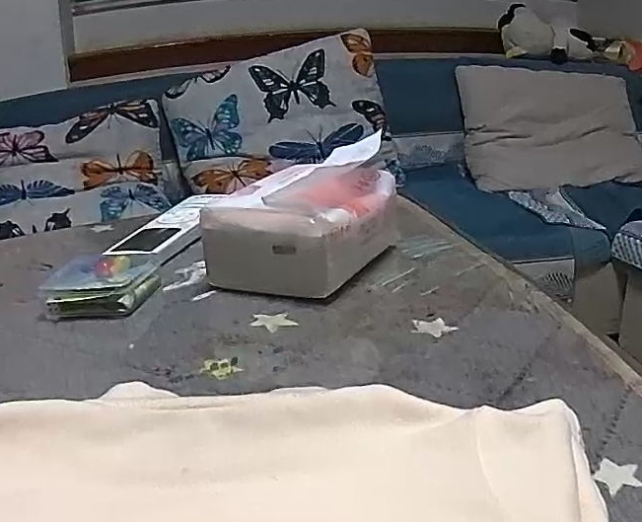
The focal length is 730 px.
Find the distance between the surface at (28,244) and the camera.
The surface at (28,244) sits about 60.3 cm away.
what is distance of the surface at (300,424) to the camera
It's roughly 26.1 cm from the lens.
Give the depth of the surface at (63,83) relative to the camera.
It's roughly 210.2 cm from the lens.
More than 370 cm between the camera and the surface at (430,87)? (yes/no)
No.
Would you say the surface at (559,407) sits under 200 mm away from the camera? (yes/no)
No.
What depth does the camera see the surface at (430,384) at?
Close to 32.9 cm.
